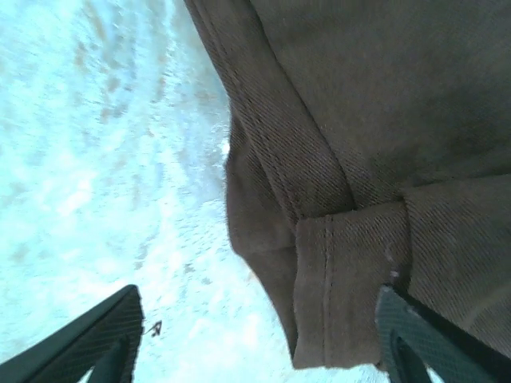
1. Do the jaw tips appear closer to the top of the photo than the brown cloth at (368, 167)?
No
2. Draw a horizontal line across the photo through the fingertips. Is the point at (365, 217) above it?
Yes
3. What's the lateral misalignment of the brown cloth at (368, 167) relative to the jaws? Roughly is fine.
Right 5 centimetres
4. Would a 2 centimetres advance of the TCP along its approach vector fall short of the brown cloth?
Yes
